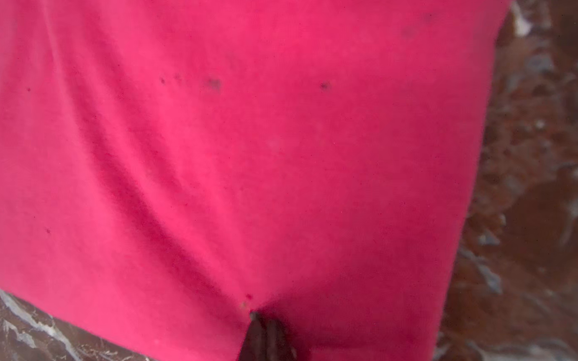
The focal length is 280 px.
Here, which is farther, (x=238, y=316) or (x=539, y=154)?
(x=238, y=316)

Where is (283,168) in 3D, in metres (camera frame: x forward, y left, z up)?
(0.083, 0.002, 0.003)

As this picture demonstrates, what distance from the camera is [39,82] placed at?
104 millimetres

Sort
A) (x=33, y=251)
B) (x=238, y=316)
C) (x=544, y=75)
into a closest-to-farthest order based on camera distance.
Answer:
1. (x=544, y=75)
2. (x=238, y=316)
3. (x=33, y=251)

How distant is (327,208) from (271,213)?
17mm

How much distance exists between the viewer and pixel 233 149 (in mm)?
85

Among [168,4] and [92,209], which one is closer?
[168,4]

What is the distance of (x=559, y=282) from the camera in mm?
74

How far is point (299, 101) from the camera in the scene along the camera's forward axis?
78mm

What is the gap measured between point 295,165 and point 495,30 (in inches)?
2.18

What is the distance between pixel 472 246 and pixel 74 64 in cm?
13.5

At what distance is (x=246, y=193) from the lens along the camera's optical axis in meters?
0.088

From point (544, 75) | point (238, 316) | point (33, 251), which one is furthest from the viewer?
point (33, 251)

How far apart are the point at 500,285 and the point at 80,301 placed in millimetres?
163

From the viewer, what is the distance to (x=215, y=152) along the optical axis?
0.284 feet

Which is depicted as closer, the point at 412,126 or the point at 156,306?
the point at 412,126

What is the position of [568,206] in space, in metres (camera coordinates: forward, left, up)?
(0.071, -0.063, -0.005)

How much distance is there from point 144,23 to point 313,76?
5.6 centimetres

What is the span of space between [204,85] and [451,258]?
0.082 meters

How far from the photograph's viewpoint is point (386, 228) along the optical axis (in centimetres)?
8.0

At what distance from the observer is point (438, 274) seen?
3.14 inches

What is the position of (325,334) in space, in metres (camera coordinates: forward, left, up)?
(0.089, -0.011, -0.044)

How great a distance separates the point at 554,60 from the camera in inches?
2.65
